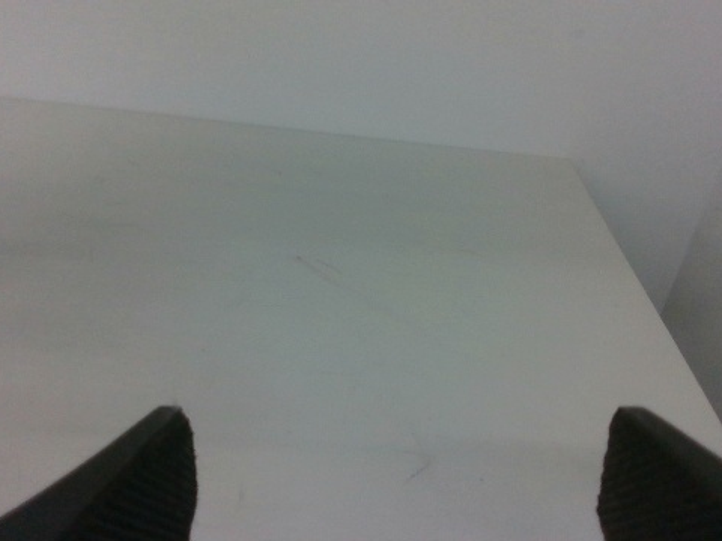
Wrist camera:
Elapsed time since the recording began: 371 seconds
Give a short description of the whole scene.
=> A pale, flat surface with a few faint scuffs fills most of the view, with plain light-colored areas beyond its far and right edges. Two dark, blurry gripper tips reach in from the bottom corners, and no loose objects are on the surface.
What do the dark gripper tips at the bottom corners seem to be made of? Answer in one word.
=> Rubber
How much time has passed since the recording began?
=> 371 seconds have passed since the recording began.
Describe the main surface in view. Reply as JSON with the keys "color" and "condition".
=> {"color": "white or light grey", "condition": "flat with a few faint marks"}
whats closer to the camera the spot at (121, 256) or the spot at (12, 29)
Answer in a sentence.
=> The closer one is the spot at (121, 256).
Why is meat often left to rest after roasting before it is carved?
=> Resting helps the meat hold on to its juices, so less runs out when it is carved.
From where this photo was taken, how far away is the white table at (339, 271)? Tell me briefly.
=> 45.0 centimetres.
